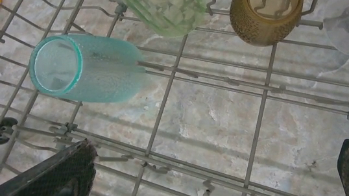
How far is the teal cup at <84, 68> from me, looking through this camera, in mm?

That's 221 mm.

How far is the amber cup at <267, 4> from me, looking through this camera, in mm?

That's 213 mm.

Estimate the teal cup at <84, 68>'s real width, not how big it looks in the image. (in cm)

6.3 cm or so.

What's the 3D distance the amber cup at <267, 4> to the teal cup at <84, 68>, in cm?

approx 16.7 cm

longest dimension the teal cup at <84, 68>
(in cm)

close to 11.7 cm

